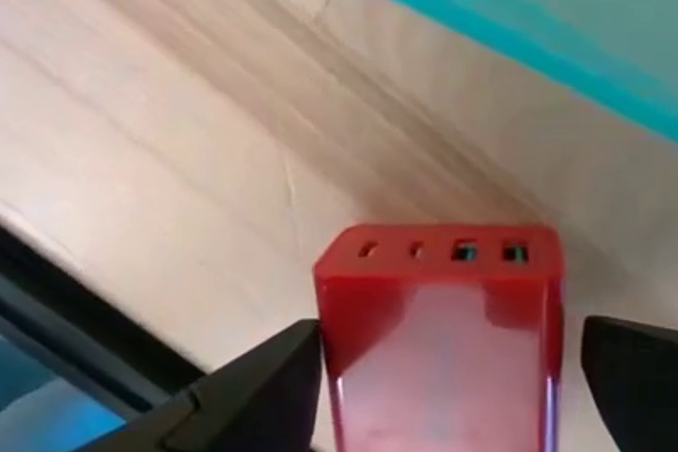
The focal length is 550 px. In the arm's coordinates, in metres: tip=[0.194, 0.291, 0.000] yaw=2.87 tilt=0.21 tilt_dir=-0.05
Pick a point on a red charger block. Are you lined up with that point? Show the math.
Red charger block: at (441, 363)
Going straight down, the gripper lands at: (461, 344)
Error right in the picture ≈ -0.002 m
Error up in the picture ≈ 0.003 m
Picture right, in the arm's axes = (cos(yaw), sin(yaw)) = (cos(2.87), sin(2.87)) = (-0.963, 0.268)
Picture up, in the arm's axes = (-sin(yaw), cos(yaw)) = (-0.268, -0.963)
Move = error right × picture right + error up × picture up = -0.002 × (-0.963, 0.268) + 0.003 × (-0.268, -0.963) = (0.001, -0.003) m
New position = tip + move = (0.194, 0.291) + (0.001, -0.003) = (0.195, 0.288) m
Distance to move = √(0.001² + (-0.003)²) = 0.003 m
Lined up (within 0.02 m)? 0.003 < 0.02, so yes
